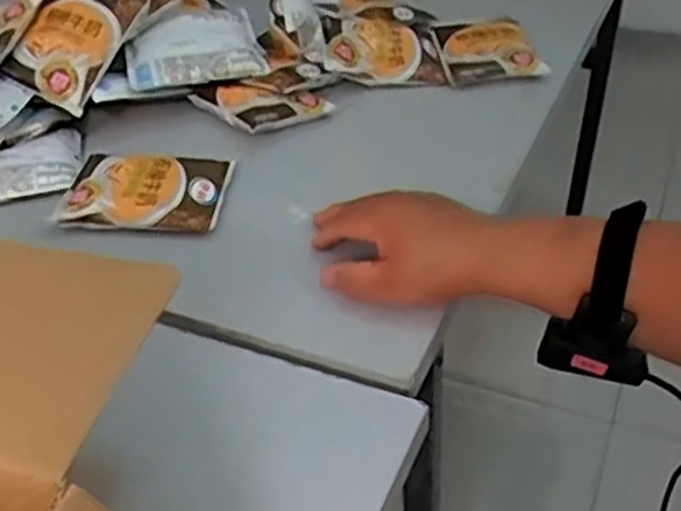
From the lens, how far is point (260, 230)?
64.1 cm

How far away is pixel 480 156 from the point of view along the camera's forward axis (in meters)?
0.86

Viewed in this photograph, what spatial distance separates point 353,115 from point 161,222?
0.25 meters

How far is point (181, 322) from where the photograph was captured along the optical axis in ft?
1.83

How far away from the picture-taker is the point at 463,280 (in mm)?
532

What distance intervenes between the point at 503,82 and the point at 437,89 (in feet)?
0.22

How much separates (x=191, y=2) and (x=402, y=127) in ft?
1.07

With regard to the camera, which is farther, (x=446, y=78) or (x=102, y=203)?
(x=446, y=78)

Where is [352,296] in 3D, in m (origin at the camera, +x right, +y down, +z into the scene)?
(0.008, 0.030, 0.580)

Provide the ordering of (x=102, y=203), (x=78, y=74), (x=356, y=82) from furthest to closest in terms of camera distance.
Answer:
1. (x=356, y=82)
2. (x=78, y=74)
3. (x=102, y=203)

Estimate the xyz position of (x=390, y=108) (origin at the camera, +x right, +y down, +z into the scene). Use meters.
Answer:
(0.051, -0.150, 0.821)

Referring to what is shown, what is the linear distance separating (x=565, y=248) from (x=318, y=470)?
210 mm

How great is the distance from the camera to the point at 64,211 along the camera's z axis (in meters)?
0.65

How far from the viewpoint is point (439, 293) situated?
54.8 cm

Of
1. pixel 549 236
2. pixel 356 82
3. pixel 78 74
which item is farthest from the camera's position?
pixel 356 82

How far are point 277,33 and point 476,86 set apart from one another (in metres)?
0.21

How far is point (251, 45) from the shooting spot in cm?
80.4

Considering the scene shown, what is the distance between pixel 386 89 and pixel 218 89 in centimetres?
17.1

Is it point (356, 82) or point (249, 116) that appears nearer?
point (249, 116)

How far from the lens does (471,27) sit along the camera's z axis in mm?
894

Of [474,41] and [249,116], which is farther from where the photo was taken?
[474,41]

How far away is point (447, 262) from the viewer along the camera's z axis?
0.53 m

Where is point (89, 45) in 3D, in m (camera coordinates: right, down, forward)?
(-0.227, -0.190, 0.735)
